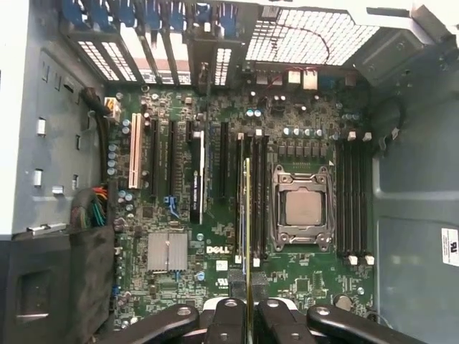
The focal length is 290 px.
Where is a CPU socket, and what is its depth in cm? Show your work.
Position in the image: (302, 213)
Edges: (301, 174), (302, 244)
Span in the image = sqrt((302 - 301)^2 + (244 - 174)^2) = 70 px
Actual span ≈ 8.4 cm
Depth = focal length * actual span / span in the image = 290 * 8.4 / 70 = 34.8 cm
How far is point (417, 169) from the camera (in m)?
0.286
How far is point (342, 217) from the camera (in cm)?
34.6
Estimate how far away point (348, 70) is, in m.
0.331
